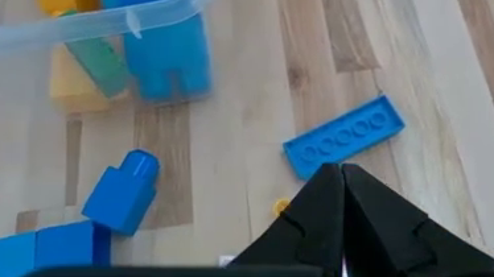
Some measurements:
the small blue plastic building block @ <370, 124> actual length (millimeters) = 97
